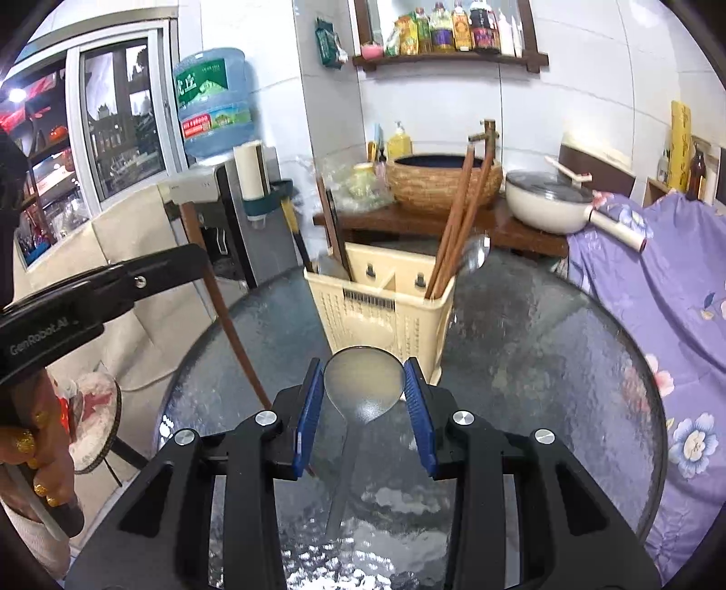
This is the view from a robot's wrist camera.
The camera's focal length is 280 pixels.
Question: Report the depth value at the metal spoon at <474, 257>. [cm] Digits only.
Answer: 23.4

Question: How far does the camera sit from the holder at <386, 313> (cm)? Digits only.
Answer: 25.2

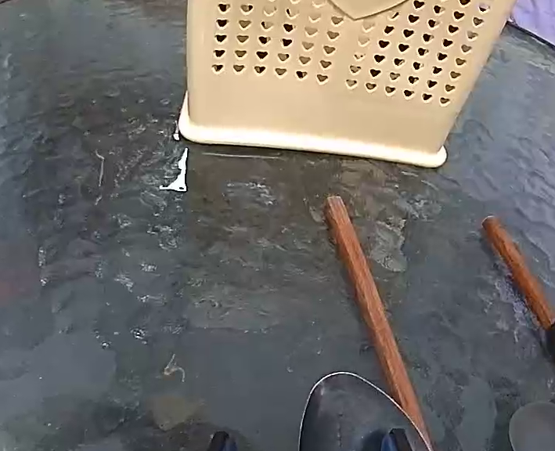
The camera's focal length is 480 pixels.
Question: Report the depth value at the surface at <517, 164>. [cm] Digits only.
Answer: 26.2

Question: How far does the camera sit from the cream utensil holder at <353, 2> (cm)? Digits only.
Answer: 17.6

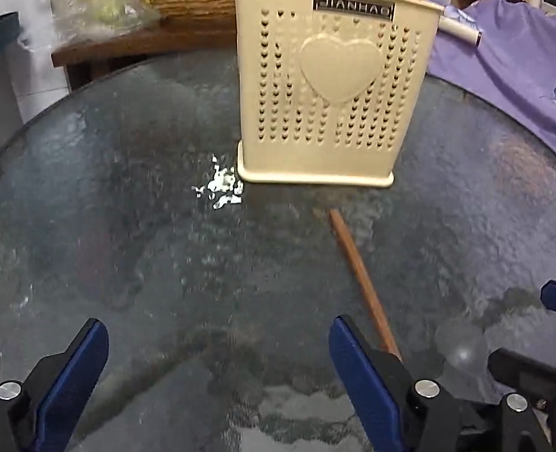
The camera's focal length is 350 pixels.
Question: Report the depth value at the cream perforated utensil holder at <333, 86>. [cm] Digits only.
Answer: 22.0

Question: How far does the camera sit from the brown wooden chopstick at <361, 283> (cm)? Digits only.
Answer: 20.7

